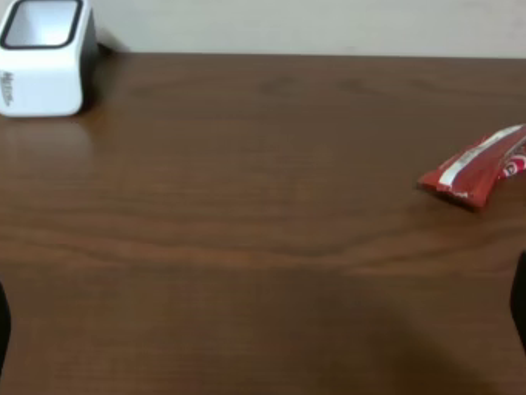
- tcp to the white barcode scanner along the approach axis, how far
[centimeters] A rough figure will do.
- 37 cm
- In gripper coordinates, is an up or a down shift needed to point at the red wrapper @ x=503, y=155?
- down
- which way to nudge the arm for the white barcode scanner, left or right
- left
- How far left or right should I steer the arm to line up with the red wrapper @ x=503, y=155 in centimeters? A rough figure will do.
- 20 cm right
